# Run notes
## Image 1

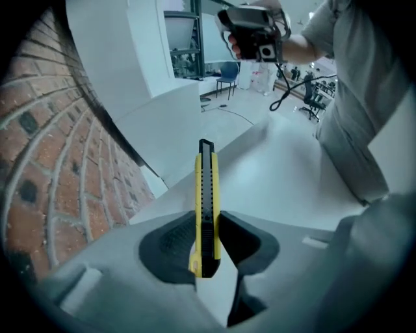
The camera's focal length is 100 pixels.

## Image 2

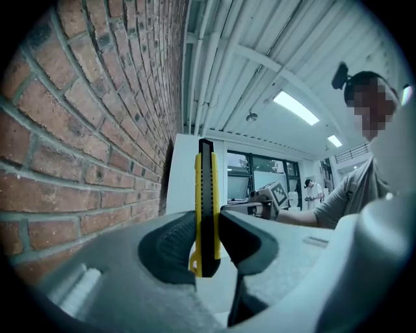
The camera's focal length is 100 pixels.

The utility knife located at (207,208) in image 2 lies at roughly 0.101 m from the camera.
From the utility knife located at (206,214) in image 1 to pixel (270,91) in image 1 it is 3.080 m.
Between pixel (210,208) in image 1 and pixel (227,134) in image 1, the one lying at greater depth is pixel (227,134) in image 1.
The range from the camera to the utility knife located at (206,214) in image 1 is 0.105 m.
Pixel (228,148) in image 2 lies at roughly 2.730 m from the camera.
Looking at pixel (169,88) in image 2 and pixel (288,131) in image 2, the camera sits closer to pixel (169,88) in image 2.
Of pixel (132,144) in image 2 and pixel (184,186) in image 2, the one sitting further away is pixel (184,186) in image 2.
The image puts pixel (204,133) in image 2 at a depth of 1.923 m.
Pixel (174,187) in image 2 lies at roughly 0.783 m from the camera.
